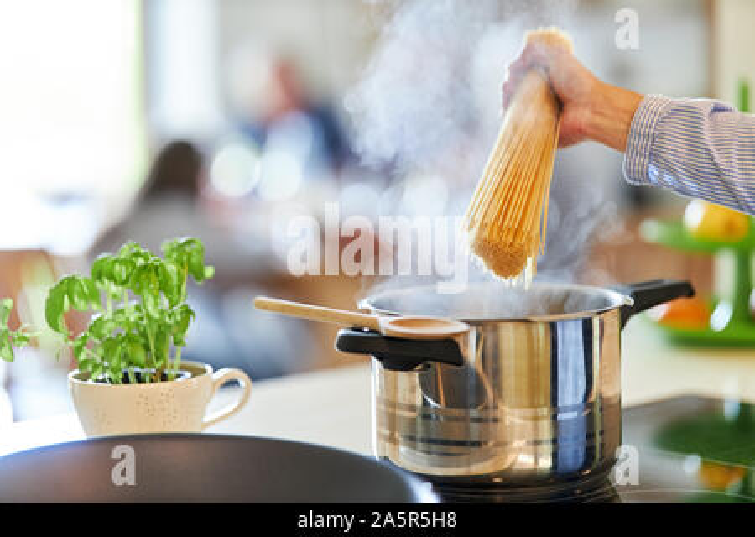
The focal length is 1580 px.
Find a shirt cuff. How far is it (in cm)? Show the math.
Position in the image: (643, 138)
Endpoints: (631, 183), (655, 96)
Apparent size = sqrt((655 - 631)**2 + (183 - 96)**2) = 90 px
Actual size ~ 9.0 cm
Depth = focal length * actual size / apparent size = 1580 * 9.0 / 90 = 158.0 cm
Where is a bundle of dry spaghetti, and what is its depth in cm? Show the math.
Position in the image: (519, 177)
Endpoints: (499, 274), (549, 29)
Apparent size = sqrt((549 - 499)**2 + (274 - 29)**2) = 250 px
Actual size ~ 23.4 cm
Depth = focal length * actual size / apparent size = 1580 * 23.4 / 250 = 147.9 cm
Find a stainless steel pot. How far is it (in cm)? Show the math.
Position in the image: (504, 381)
Endpoints: (373, 405), (692, 294)
Apparent size = sqrt((692 - 373)**2 + (405 - 294)**2) = 338 px
Actual size ~ 28.2 cm
Depth = focal length * actual size / apparent size = 1580 * 28.2 / 338 = 131.8 cm
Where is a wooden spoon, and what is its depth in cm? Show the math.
Position in the image: (368, 321)
Endpoints: (255, 304), (467, 331)
Apparent size = sqrt((467 - 255)**2 + (331 - 304)**2) = 214 px
Actual size ~ 17.3 cm
Depth = focal length * actual size / apparent size = 1580 * 17.3 / 214 = 127.7 cm
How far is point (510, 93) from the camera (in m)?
1.608
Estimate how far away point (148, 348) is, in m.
1.440
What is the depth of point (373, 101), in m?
1.864
